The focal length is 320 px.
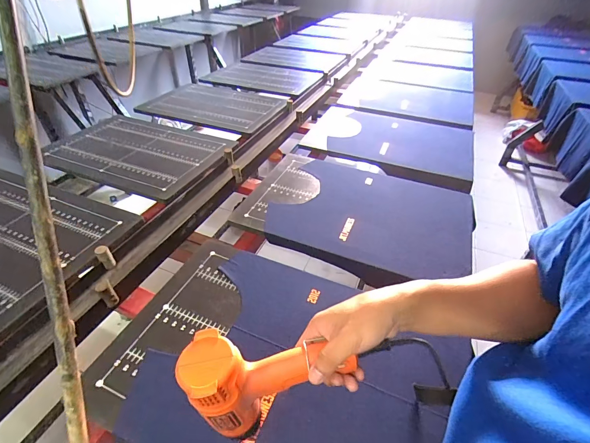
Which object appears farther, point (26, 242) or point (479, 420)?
point (26, 242)

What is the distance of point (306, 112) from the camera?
1433mm

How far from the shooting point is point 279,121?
129.1cm

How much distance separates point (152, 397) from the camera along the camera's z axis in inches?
19.94

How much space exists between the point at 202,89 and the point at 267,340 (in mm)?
1468

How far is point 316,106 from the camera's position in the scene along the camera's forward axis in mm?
1535

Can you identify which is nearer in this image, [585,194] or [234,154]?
[234,154]

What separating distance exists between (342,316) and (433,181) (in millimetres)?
856

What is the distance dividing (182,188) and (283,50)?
170.9 centimetres

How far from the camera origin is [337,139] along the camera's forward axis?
1.199 meters

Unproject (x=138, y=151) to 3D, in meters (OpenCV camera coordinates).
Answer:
(-0.557, -0.250, 1.122)

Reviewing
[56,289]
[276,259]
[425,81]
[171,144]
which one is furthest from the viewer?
[425,81]

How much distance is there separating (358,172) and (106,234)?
765 millimetres

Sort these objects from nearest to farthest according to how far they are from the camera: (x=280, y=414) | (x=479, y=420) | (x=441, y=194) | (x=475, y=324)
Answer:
(x=479, y=420)
(x=475, y=324)
(x=280, y=414)
(x=441, y=194)

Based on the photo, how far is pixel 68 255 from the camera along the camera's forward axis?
740mm

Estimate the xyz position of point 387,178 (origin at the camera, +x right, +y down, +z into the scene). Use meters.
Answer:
(0.306, -0.140, 1.040)

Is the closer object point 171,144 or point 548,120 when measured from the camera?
point 171,144

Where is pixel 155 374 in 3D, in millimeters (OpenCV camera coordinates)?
(-236, 258, 533)

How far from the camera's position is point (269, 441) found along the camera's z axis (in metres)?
0.472

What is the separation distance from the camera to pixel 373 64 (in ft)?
7.927

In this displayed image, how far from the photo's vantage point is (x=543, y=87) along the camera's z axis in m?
2.229

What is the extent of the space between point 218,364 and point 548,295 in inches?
14.49

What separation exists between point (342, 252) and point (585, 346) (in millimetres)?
534
